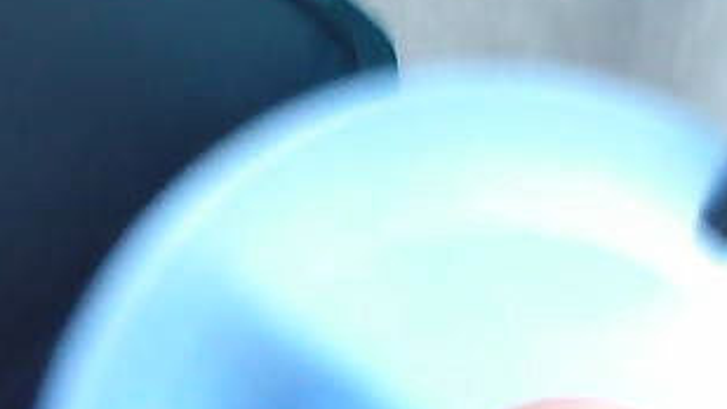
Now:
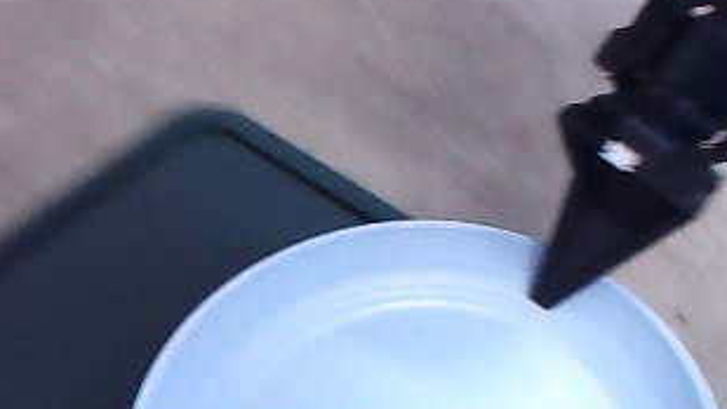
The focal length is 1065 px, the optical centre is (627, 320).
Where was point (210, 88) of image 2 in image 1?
out of view
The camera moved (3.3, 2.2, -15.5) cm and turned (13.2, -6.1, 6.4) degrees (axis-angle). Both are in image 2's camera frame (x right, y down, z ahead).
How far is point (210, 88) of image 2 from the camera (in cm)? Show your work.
In image 1: out of view, so can't triangulate
Depth ~ 54.2 cm
